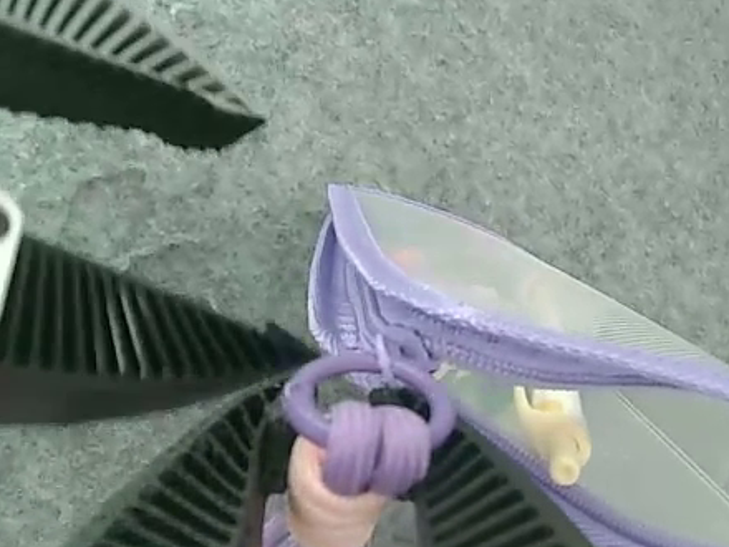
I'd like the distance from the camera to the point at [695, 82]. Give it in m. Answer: Approximately 0.41 m.
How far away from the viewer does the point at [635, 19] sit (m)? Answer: 0.41 m.
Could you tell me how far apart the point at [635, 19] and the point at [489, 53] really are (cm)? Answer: Around 10 cm, point to point.
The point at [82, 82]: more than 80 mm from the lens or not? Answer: Yes
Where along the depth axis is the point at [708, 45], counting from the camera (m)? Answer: 0.42 m, roughly.
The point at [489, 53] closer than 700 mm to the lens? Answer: Yes
